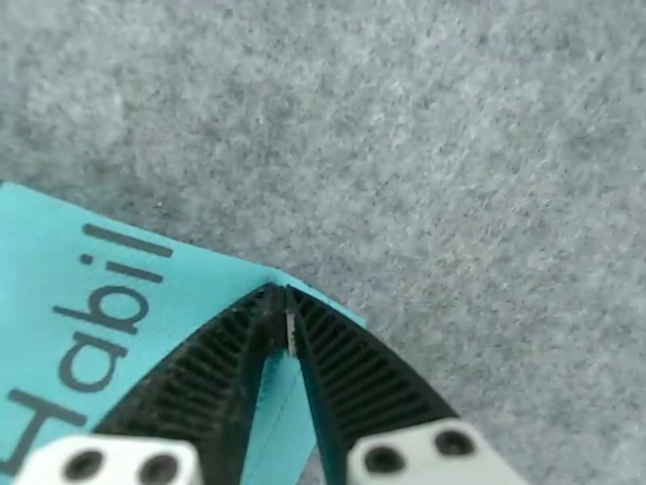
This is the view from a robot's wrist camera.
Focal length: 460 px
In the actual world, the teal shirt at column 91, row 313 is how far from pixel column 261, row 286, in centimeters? 4.3
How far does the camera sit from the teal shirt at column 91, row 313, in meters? 0.116
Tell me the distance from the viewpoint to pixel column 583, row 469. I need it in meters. 0.158
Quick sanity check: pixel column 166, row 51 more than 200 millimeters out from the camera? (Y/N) N.
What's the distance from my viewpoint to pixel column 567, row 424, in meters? 0.153
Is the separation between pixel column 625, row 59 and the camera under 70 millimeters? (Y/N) N.
